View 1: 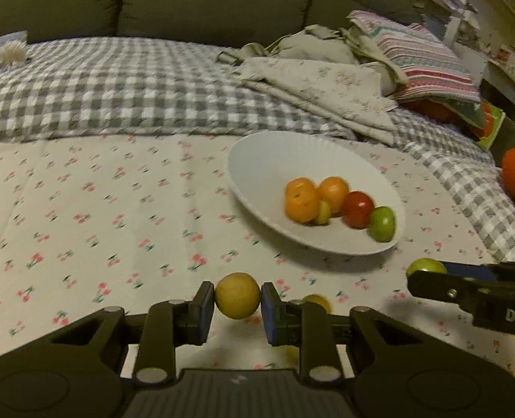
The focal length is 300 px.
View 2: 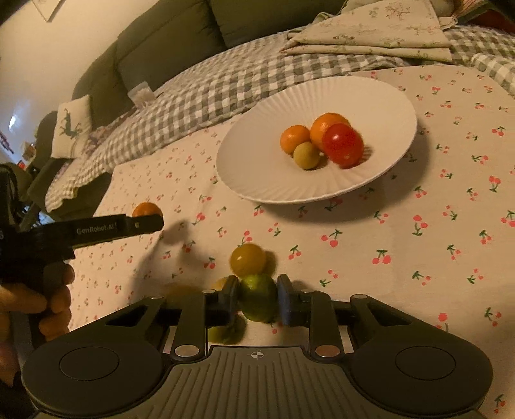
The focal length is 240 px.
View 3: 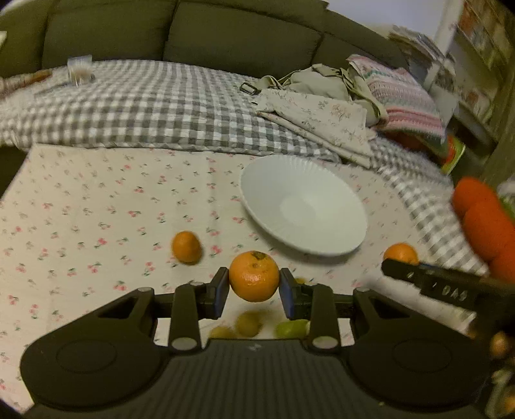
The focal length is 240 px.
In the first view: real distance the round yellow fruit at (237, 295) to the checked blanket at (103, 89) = 384 millimeters
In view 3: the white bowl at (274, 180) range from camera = 402 millimeters
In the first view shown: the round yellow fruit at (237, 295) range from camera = 145 millimeters
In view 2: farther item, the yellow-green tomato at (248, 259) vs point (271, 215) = point (271, 215)
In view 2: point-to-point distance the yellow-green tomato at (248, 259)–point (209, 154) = 229 millimeters
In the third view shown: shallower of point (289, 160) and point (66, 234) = point (66, 234)
